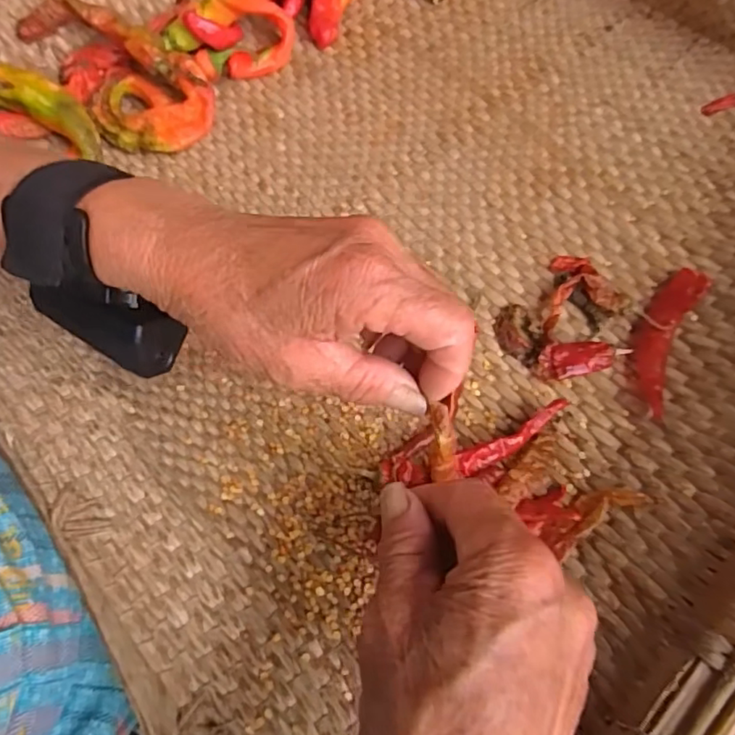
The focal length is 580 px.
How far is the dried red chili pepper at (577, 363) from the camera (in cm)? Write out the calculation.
Opposite edges: (537, 357), (631, 352)
True size ~ 5.4 cm
Size in the image = sqrt((631 - 537)**2 + (357 - 352)**2) = 94 px
Distance = focal length * true size / size in the image = 580 * 5.4 / 94 = 33.3 cm
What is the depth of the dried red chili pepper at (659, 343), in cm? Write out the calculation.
Opposite edges: (704, 273), (652, 417)
True size ~ 8.8 cm
Size in the image = sqrt((704 - 652)**2 + (417 - 273)**2) = 153 px
Distance = focal length * true size / size in the image = 580 * 8.8 / 153 = 33.4 cm
